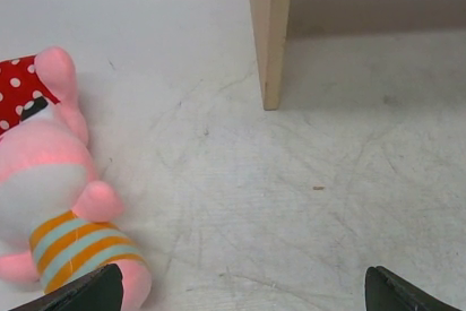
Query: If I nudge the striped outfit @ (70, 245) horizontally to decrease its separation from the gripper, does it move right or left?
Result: right
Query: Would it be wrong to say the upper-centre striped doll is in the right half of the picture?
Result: yes
